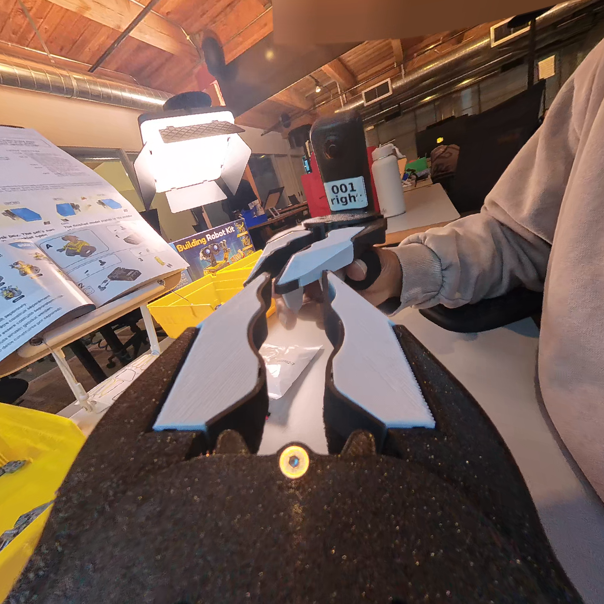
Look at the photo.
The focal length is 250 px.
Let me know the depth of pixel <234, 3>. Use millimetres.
Approximately 3114 millimetres
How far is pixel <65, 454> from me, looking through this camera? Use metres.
Approximately 0.279 metres
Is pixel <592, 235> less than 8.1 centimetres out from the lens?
Nope
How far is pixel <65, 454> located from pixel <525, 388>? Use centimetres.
Approximately 48.3 centimetres
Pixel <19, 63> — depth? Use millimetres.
Approximately 2264 millimetres
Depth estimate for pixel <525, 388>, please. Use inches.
Approximately 9.5 inches
